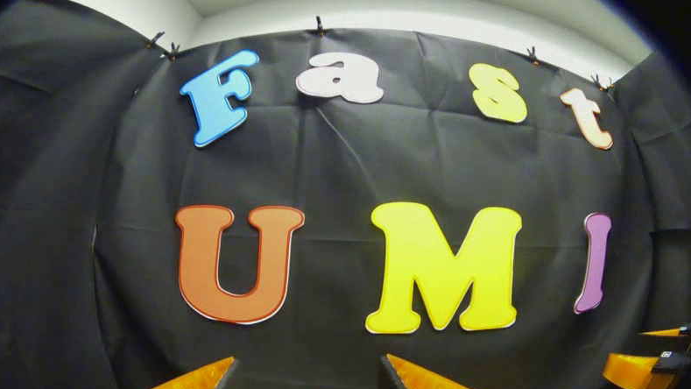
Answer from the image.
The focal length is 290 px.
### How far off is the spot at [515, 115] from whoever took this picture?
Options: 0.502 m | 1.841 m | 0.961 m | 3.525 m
0.502 m

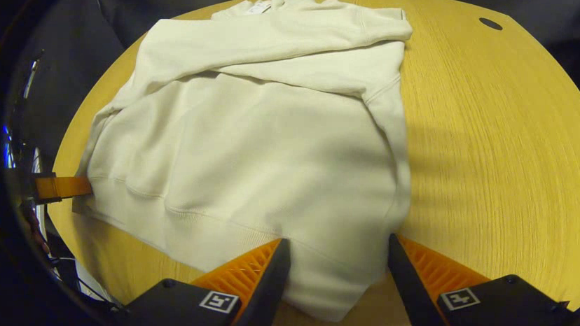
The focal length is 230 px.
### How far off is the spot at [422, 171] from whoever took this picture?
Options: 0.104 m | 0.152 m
0.152 m

